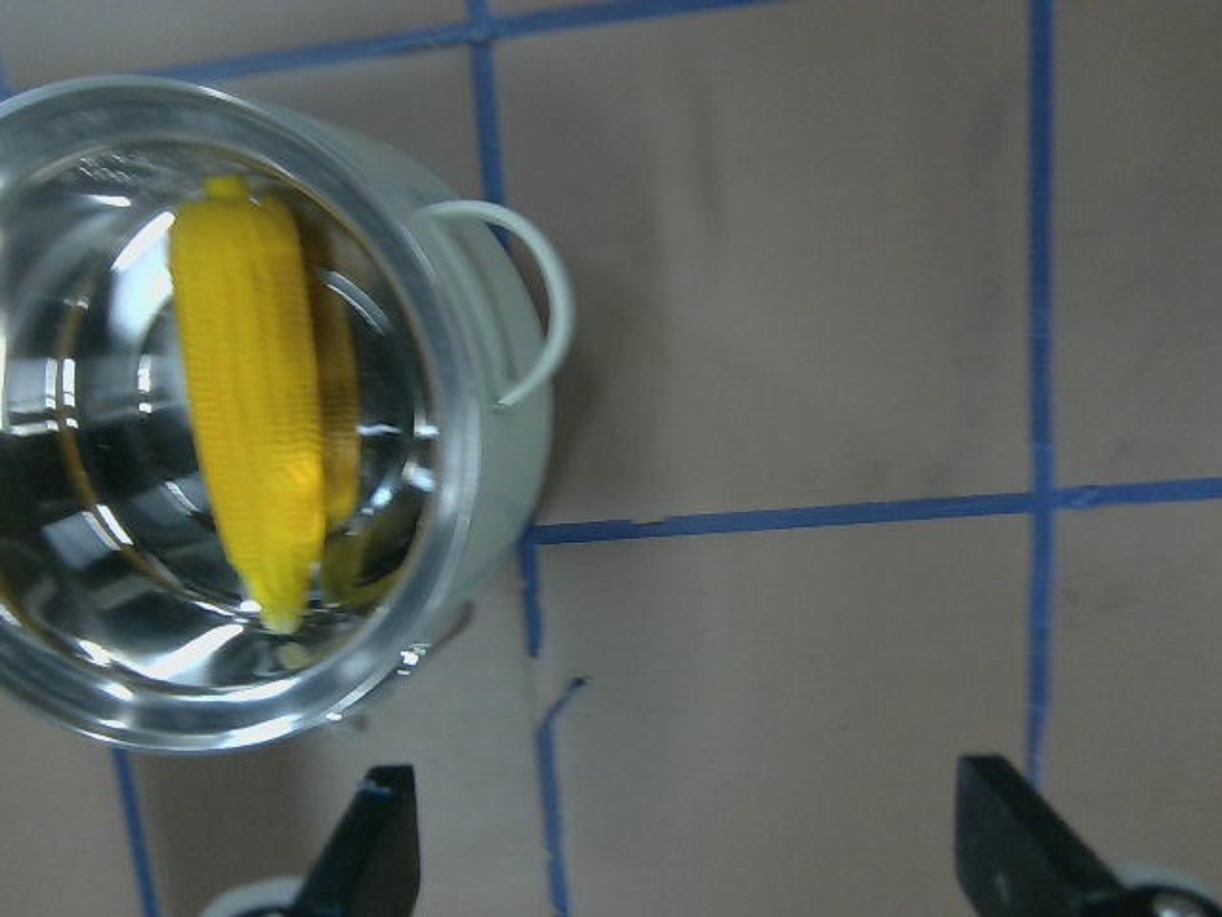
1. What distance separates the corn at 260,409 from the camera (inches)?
Somewhere near 13.7 inches.
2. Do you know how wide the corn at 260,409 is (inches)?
Roughly 2.7 inches.
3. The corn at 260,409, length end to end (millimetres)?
I make the corn at 260,409 about 174 millimetres.
